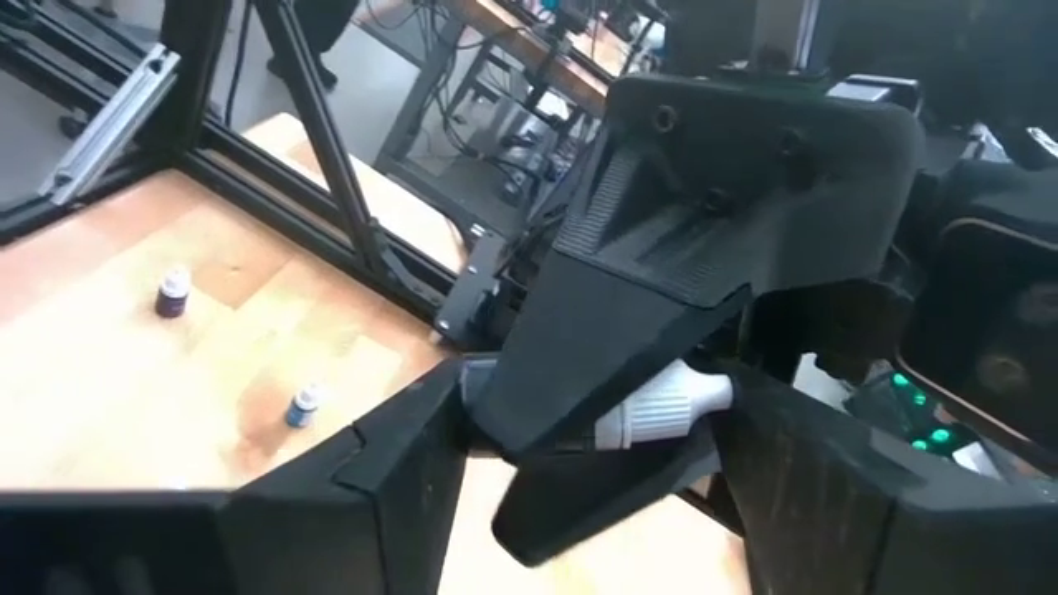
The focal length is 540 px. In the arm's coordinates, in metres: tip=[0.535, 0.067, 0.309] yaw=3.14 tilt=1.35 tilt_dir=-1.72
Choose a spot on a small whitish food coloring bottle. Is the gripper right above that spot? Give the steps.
Small whitish food coloring bottle: at (663, 407)
Where the gripper would land: (580, 388)
Offset right in the image ≈ 0.004 m
Offset up in the image ≈ -0.016 m
Image right, in the arm's axes = (cos(yaw), sin(yaw)) = (cos(3.14), sin(3.14)) = (-1.000, 0.002)
Image up, in the arm's axes = (-sin(yaw), cos(yaw)) = (-0.002, -1.000)
Move = offset right × image right + offset up × image up = 0.004 × (-1.000, 0.002) + (-0.016) × (-0.002, -1.000) = (-0.004, 0.016) m
Target = tip + move = (0.535, 0.067) + (-0.004, 0.016) = (0.531, 0.083) m
Distance to move = √((-0.004)² + 0.016²) = 0.016 m
Lined up (within 0.02 m)? 0.016 < 0.02, so yes
